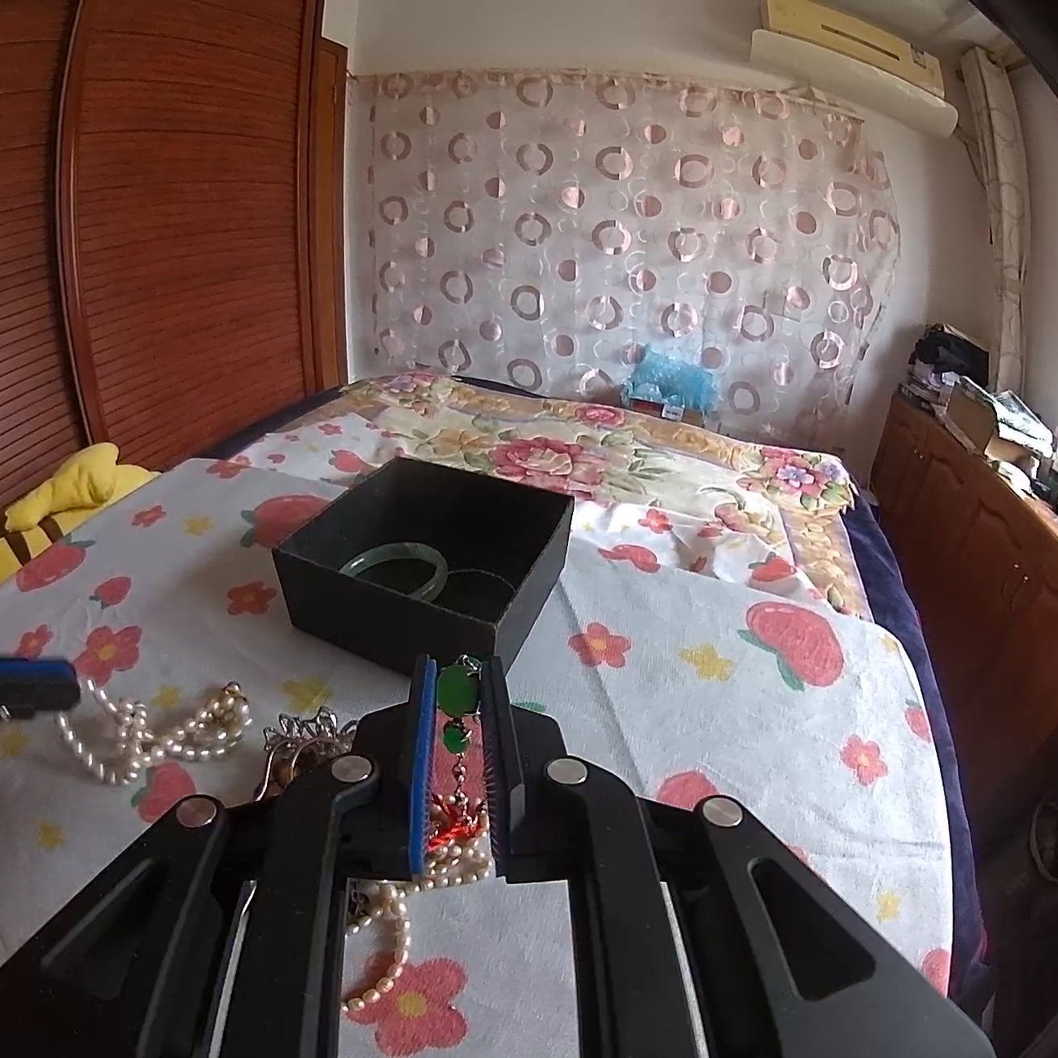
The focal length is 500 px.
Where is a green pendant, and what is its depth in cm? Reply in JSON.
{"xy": [458, 688], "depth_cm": 11.6}
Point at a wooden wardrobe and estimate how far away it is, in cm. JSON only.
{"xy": [110, 299], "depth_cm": 69.6}
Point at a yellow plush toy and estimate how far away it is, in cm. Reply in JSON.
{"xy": [92, 479], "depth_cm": 55.2}
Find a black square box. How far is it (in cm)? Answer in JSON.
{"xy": [485, 523], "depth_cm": 32.5}
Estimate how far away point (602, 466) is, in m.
1.108
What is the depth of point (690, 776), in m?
0.201
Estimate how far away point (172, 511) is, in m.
0.394
